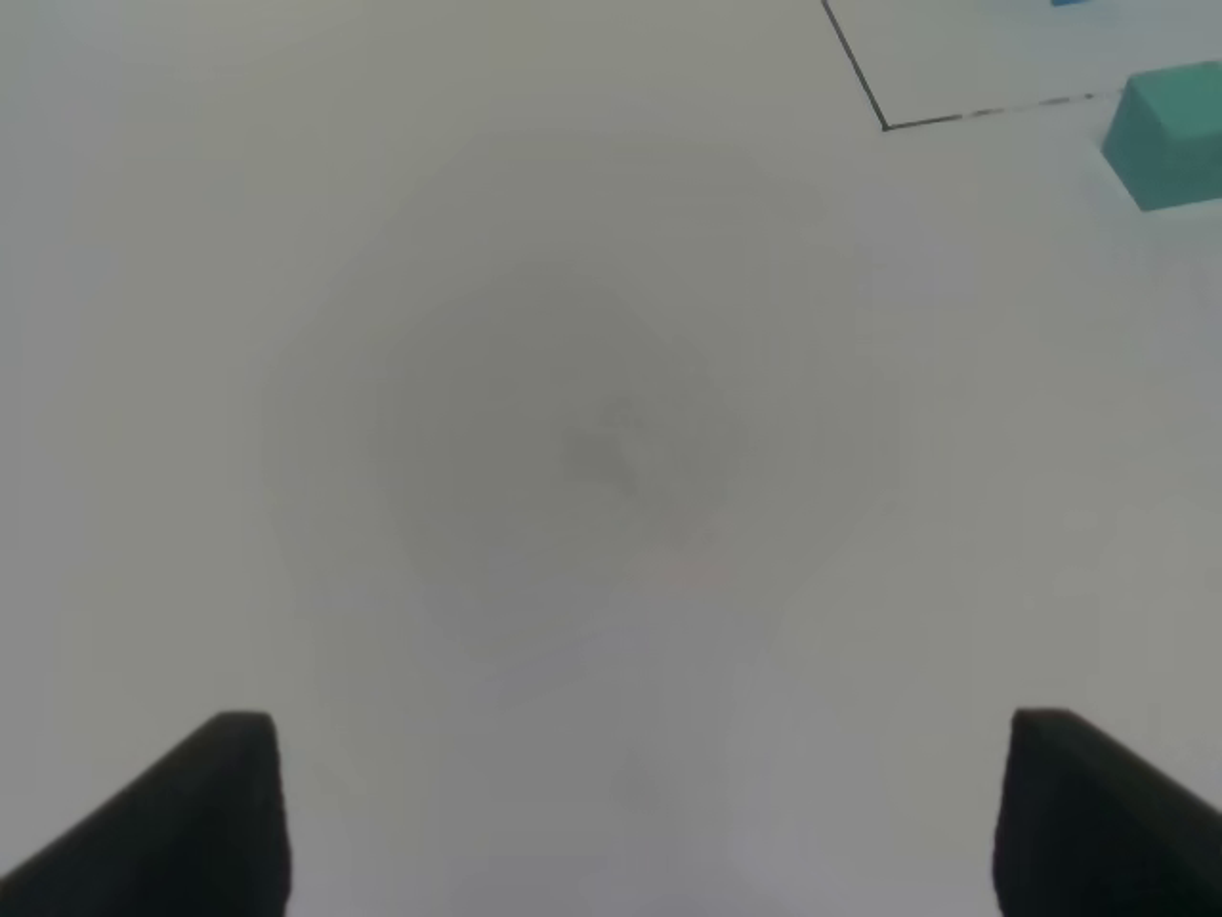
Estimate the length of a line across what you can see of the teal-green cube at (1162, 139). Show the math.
Actual span ≈ 5.5 cm
Edge pixels: (1162, 71), (1162, 207)
Apparent span = 207 − 71 = 136 px
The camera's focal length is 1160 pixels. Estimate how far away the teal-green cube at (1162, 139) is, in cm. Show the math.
Depth = focal length × actual span ÷ apparent span = 1160 × 5.5 ÷ 136 = 46.9 cm
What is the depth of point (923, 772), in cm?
35.2
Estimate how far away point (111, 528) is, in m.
0.417
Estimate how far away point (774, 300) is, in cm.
46.3
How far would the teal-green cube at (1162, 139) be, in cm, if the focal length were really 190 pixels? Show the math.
Depth = focal length × actual span ÷ apparent span = 190 × 5.5 ÷ 136 = 7.7 cm
